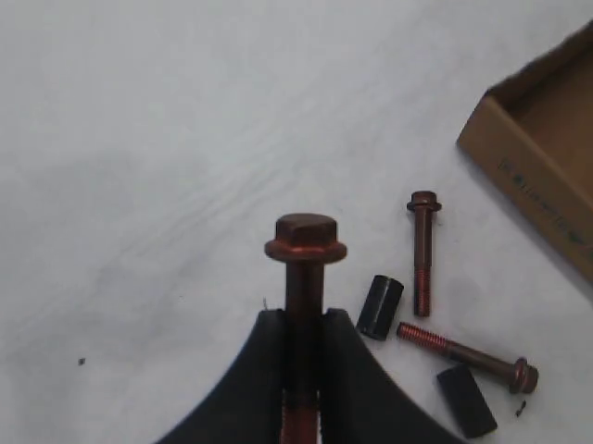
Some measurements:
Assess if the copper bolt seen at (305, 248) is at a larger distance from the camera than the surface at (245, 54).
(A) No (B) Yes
(A)
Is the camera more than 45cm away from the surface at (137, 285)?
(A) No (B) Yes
(A)
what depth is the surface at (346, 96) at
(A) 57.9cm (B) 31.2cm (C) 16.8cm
(B)
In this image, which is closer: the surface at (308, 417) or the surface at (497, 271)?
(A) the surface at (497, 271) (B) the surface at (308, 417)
(B)
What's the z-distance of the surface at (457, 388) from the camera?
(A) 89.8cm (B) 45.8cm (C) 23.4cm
(C)
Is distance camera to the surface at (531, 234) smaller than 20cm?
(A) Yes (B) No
(B)
